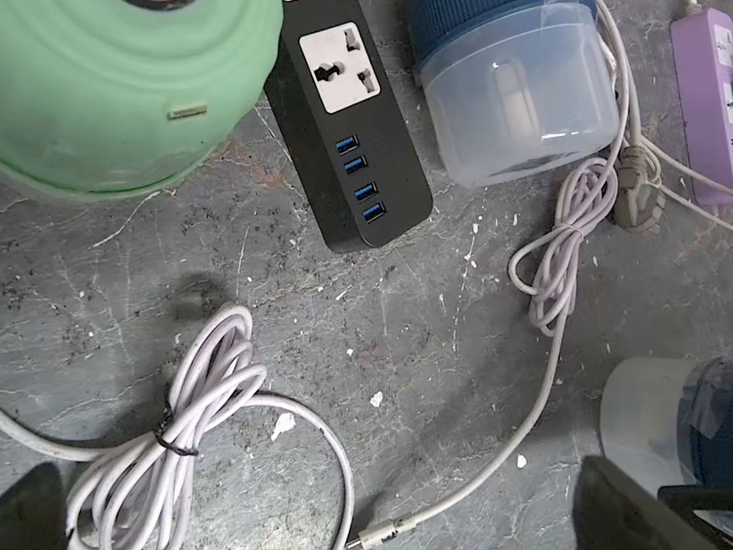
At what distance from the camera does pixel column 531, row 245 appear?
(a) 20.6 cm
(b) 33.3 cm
b
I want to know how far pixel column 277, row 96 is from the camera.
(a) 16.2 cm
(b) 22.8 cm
b
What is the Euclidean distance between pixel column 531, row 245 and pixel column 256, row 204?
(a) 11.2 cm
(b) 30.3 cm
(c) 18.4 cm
c
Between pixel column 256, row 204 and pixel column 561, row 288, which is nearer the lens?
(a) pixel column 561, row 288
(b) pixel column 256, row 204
b
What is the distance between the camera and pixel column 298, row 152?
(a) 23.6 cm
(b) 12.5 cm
a
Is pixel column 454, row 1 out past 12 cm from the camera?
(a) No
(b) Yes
b
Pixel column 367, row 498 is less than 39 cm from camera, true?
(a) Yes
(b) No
a
